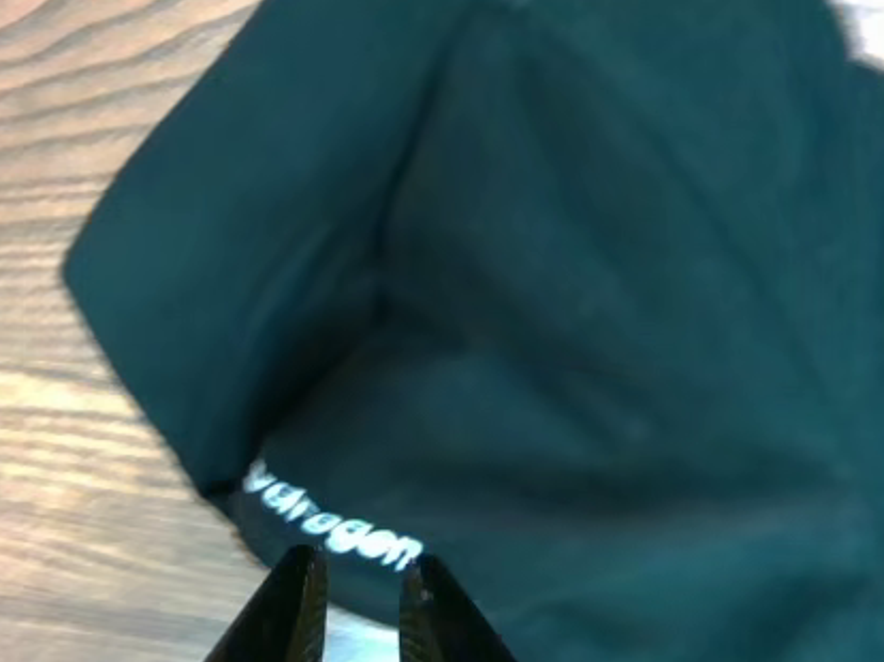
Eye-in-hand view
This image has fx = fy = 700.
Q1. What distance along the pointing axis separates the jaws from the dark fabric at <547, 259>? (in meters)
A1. About 0.11 meters.

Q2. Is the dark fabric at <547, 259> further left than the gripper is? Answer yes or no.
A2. no

